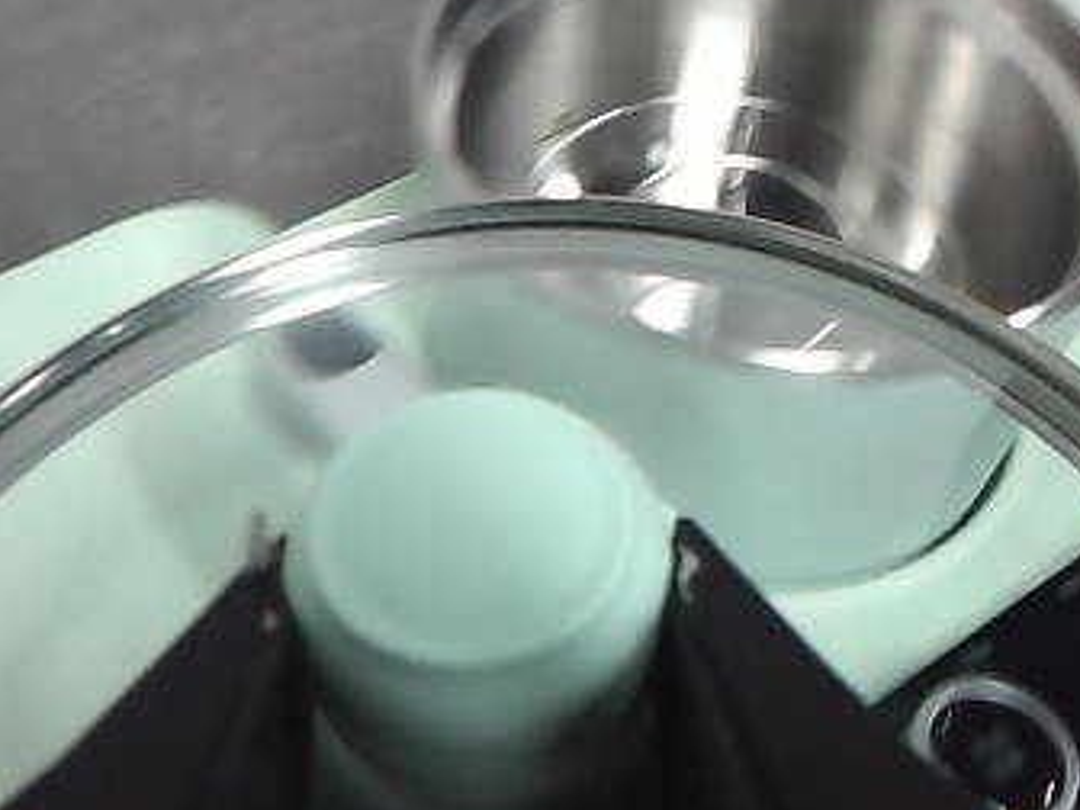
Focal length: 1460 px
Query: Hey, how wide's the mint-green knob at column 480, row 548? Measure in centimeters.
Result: 2.7 centimeters
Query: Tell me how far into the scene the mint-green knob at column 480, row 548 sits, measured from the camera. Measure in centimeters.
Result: 10.7 centimeters
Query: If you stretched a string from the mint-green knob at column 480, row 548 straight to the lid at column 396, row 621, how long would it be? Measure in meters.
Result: 0.009 meters
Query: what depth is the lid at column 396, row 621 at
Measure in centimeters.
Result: 10.2 centimeters
